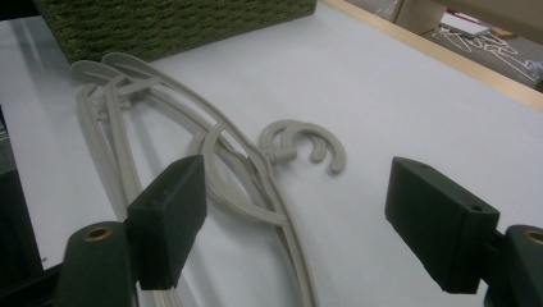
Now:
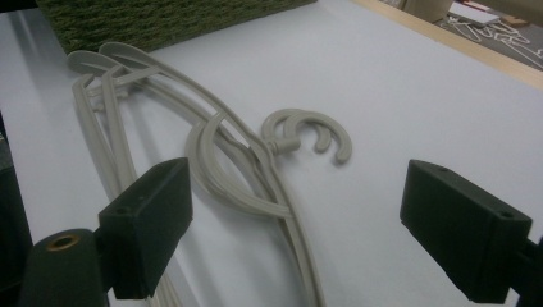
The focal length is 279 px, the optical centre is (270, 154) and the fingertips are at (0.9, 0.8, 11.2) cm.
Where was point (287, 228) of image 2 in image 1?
[284, 235]
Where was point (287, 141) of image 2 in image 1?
[284, 151]
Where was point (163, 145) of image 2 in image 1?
[164, 153]
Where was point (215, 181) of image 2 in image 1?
[216, 189]
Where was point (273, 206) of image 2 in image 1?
[271, 214]
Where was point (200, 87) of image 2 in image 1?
[200, 98]
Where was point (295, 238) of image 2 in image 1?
[291, 245]
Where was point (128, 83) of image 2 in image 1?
[130, 93]
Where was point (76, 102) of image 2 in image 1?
[79, 111]
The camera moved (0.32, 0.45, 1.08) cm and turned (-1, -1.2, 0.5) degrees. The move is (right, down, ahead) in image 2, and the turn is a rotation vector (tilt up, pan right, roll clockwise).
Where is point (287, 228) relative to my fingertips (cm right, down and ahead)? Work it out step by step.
In image 1: (284, 235)
Lens distortion: small
Without the rotation = (284, 235) rotated by (1, 1.2, -0.5) degrees = (290, 230)
Disparity in x = 290 − 287 = 3 px, too small to triangulate
Estimated depth ≈ 19.3 cm
Right of the camera = (x − centre x) × depth / focal length = (287 − 270) × 19.3 / 279 = 1.2 cm
Down from the camera = (y − centre y) × depth / focal length = (228 − 154) × 19.3 / 279 = 5.1 cm
From the fingertips = (right, down, depth) − fingertips = (1.2, 5.1, 19.3) − (0.9, 0.8, 11.2) = (0.3, 4.3, 8.1) cm
Between the fingers? no
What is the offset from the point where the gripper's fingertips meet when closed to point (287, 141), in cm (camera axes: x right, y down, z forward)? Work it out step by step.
In image 1: (284, 151)
Lens distortion: small
Without the rotation = (284, 151) rotated by (1, 1.2, -0.5) degrees = (290, 146)
Disparity in y = 146 − 141 = 5 px, too small to triangulate
Estimated depth ≈ 23.7 cm
Right of the camera = (x − centre x) × depth / focal length = (287 − 270) × 23.7 / 279 = 1.4 cm
Down from the camera = (y − centre y) × depth / focal length = (141 − 154) × 23.7 / 279 = -1.1 cm
From the fingertips = (right, down, depth) − fingertips = (1.4, -1.1, 23.7) − (0.9, 0.8, 11.2) = (0.5, -1.9, 12.5) cm
Between the fingers? no
